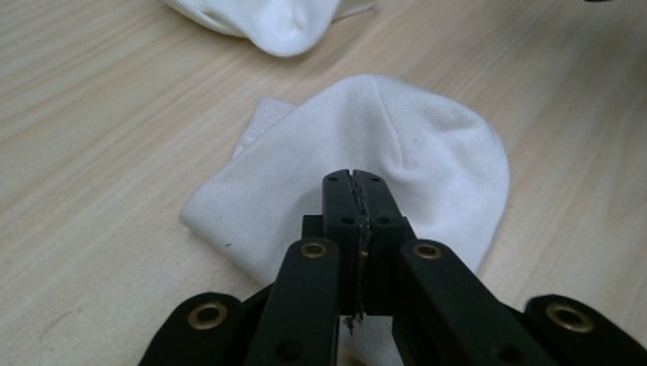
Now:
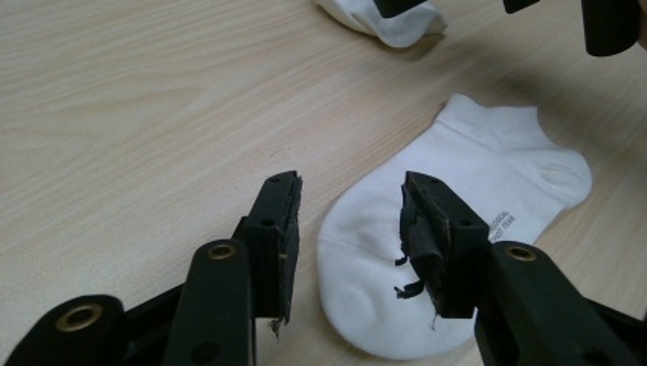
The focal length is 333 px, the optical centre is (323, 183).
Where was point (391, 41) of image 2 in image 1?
[275, 47]
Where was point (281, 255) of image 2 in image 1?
on the gripper
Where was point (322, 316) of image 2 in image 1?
out of view
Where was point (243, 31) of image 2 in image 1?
[38, 75]
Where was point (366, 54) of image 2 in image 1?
[244, 74]
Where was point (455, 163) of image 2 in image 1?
hidden
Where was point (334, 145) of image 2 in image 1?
[166, 279]
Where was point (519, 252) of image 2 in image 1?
on the gripper
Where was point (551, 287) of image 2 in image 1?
on the gripper
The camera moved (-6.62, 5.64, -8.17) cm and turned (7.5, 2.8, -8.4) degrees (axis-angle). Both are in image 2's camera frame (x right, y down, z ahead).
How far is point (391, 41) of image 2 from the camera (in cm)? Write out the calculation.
Match in image 1: (275, 47)
Lens distortion: small
Without the rotation = (275, 47) rotated by (-7.5, -2.8, 8.4) degrees = (277, 88)
Parallax in x = 277 - 391 = -114 px
Pixels from centre = 277 - 323 = -46 px
Depth = (focal length * move right - pixels from centre * move ahead) / parallax = (333 * (-6.62) - (-46) * (-8.17)) / (-114) = (-2204.46 - 375.82) / (-114) = -2580.28 / (-114) = 22.6 cm
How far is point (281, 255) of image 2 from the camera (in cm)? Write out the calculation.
Match in image 1: it moves with the camera, so can't triangulate
Depth ≈ 7.5 cm
